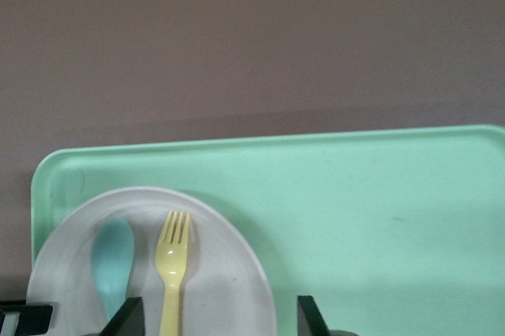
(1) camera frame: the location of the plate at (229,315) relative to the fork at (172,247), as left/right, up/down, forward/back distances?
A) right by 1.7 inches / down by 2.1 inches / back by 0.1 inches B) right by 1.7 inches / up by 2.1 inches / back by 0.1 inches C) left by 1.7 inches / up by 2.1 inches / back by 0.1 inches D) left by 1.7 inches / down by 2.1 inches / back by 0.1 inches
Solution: A
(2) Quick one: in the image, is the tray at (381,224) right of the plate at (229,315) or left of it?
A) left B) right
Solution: B
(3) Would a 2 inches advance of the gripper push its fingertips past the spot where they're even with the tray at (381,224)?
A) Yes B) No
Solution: B
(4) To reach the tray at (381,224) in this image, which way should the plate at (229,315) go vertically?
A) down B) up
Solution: B
